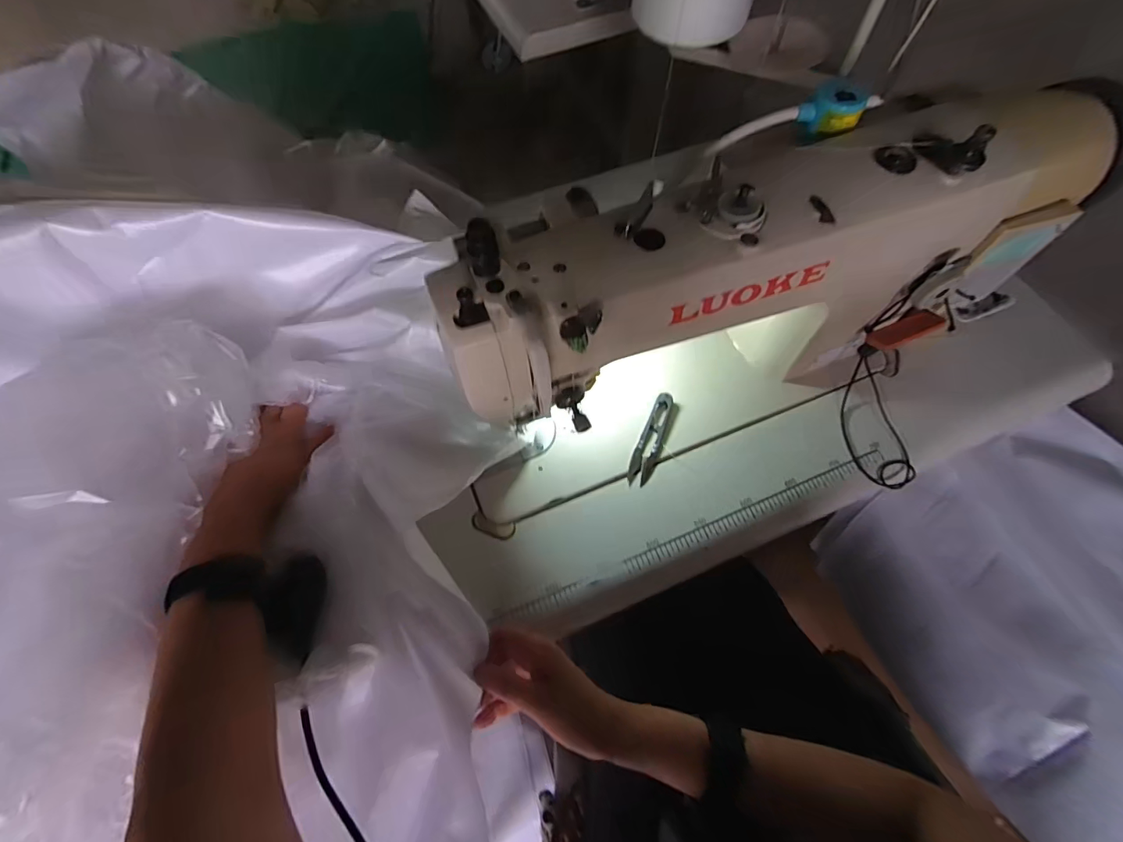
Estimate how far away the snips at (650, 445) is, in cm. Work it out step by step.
Opposite edges: (670, 394), (629, 486)
True span ≈ 10.2 cm
Apparent span = sqrt((670 - 629)^2 + (486 - 394)^2) = 101 px
Focal length ≈ 480 px
Depth = focal length * true span / apparent span = 480 * 10.2 / 101 = 48.5 cm
